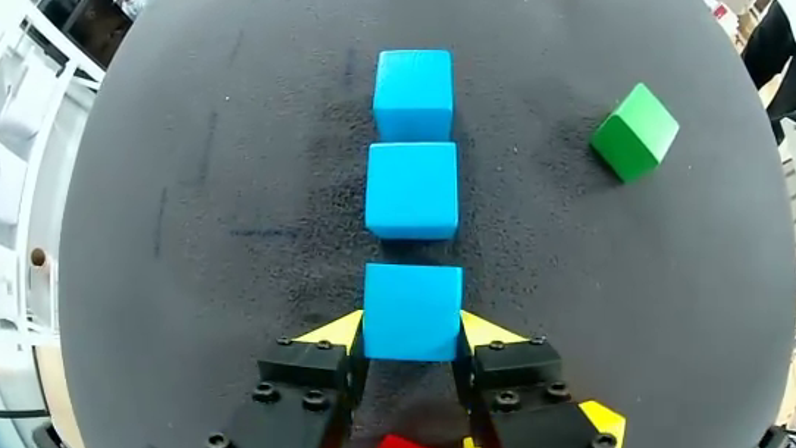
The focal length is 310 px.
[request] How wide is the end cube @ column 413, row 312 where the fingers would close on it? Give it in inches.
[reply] Approximately 1.2 in.
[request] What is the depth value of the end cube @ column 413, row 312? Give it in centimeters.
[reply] Somewhere near 8.8 cm.
